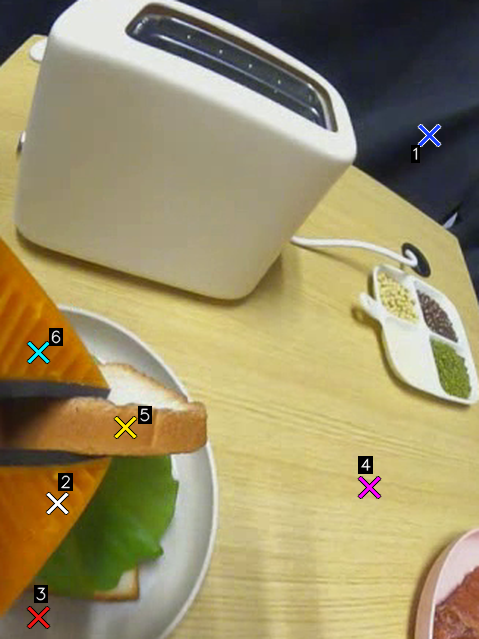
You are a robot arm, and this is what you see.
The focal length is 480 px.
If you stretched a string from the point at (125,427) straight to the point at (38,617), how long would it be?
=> 14.3 cm.
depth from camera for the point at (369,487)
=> 34.9 cm.
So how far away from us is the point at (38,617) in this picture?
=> 18.3 cm.
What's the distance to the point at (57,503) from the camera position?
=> 10.9 cm.
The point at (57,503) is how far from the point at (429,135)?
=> 100.8 cm.
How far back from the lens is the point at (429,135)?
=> 87.4 cm.
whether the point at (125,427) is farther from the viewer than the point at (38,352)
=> Yes.
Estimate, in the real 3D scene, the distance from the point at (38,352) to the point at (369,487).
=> 32.2 cm.
